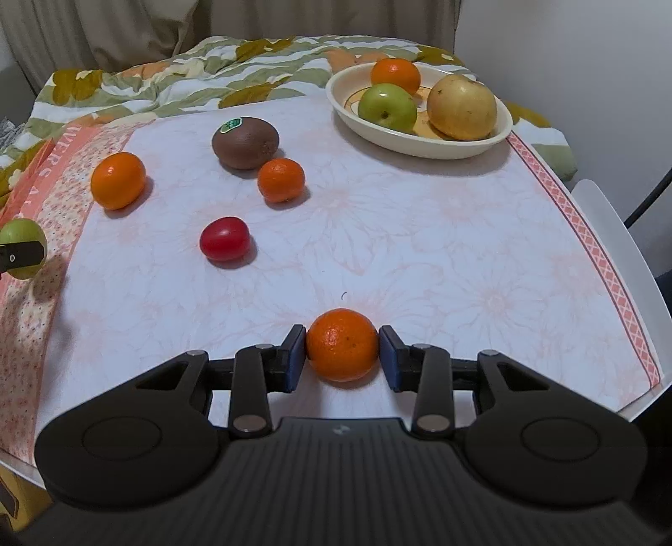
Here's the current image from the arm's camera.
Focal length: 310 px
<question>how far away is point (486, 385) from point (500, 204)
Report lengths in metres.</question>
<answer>Estimated: 0.207 metres.</answer>
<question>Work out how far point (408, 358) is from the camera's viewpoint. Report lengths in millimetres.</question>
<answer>Somewhere near 105 millimetres.</answer>
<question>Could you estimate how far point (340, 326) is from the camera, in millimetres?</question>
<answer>Somewhere near 133 millimetres.</answer>
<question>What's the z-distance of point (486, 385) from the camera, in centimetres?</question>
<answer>I'd estimate 7.3 centimetres.</answer>
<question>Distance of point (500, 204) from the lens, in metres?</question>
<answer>It's 0.239 metres away.</answer>
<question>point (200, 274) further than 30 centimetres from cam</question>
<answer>no</answer>
